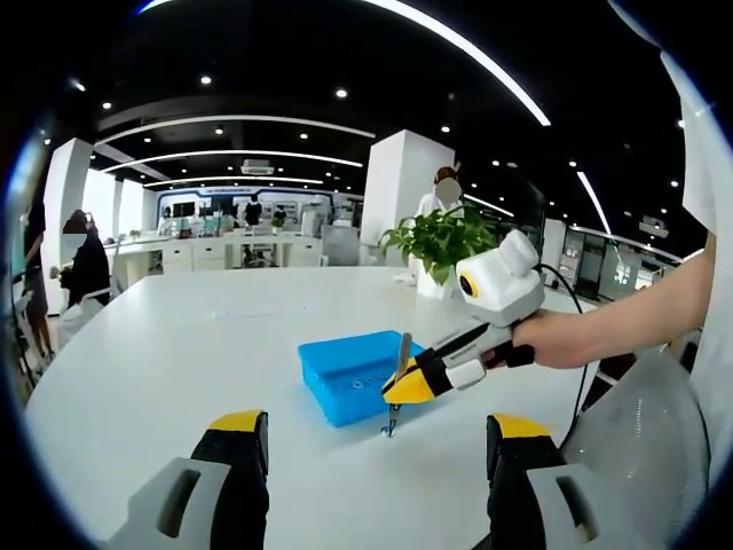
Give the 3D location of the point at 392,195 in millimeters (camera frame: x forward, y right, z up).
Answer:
(3206, 185, 1461)

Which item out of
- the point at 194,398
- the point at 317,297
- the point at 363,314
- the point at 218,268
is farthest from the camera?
the point at 218,268

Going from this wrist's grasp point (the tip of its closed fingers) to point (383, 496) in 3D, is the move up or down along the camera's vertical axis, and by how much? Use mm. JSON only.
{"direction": "down", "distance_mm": 123}

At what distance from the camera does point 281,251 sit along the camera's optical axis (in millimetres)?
3006

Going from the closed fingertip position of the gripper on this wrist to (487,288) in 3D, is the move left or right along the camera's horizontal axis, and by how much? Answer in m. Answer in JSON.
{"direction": "right", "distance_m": 0.090}

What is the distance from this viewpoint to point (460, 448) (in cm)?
22.7

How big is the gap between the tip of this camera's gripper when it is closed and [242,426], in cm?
7.1

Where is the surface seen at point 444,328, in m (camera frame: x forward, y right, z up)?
(0.580, 0.163, -0.075)

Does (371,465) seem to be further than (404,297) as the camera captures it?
No

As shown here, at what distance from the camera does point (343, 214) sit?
4981 mm

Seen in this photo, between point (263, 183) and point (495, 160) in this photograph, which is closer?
point (495, 160)

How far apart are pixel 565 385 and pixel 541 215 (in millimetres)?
1764

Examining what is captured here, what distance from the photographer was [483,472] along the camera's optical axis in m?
0.190

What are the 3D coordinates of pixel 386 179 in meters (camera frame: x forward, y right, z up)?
(3.304, 0.109, 1.781)

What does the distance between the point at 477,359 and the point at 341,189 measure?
5.394 meters

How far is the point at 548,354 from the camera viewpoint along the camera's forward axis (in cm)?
18.9

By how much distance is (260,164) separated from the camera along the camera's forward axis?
4.224 meters

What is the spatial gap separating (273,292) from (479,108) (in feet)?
10.167

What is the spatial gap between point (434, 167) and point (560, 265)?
390.0cm

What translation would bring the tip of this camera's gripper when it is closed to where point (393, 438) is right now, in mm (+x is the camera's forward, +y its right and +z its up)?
(126, 13, -101)

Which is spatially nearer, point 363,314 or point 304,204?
point 363,314

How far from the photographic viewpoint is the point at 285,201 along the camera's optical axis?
454.3 cm

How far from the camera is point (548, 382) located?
0.358 meters

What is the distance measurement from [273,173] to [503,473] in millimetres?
5740

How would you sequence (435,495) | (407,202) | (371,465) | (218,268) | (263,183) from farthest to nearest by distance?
(263,183) > (407,202) > (218,268) > (371,465) > (435,495)

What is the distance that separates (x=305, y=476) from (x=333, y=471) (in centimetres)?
2.9

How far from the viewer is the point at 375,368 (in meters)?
0.376
